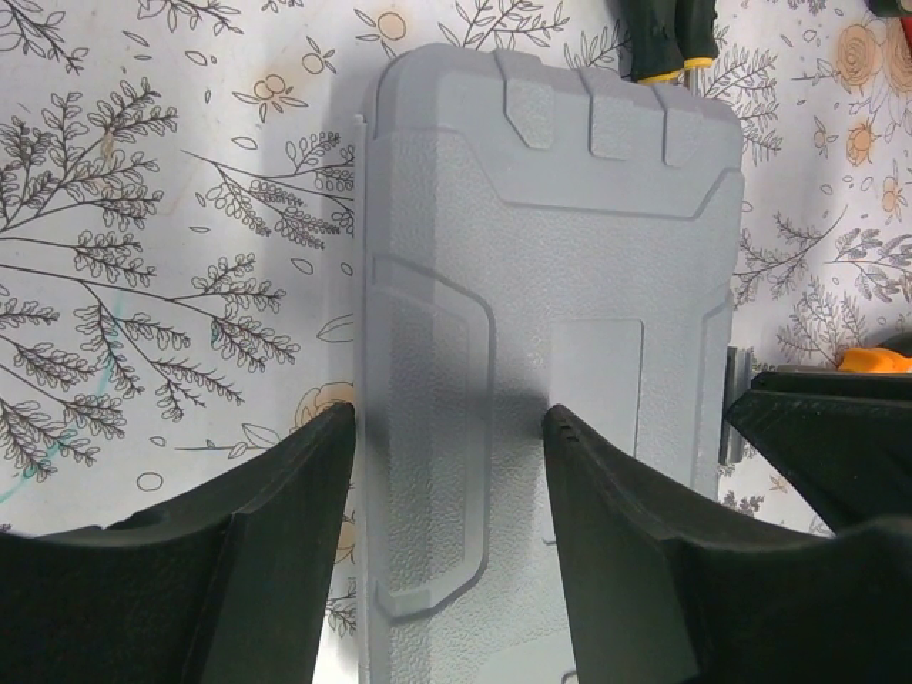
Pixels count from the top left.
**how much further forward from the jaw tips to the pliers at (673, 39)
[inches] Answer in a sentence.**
The remaining forward travel before the fingers are even with the pliers at (673, 39) is 5 inches.

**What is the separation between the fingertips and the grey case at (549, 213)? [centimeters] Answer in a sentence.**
The distance separating the grey case at (549, 213) from the fingertips is 6 centimeters.

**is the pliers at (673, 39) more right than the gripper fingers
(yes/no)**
Yes.

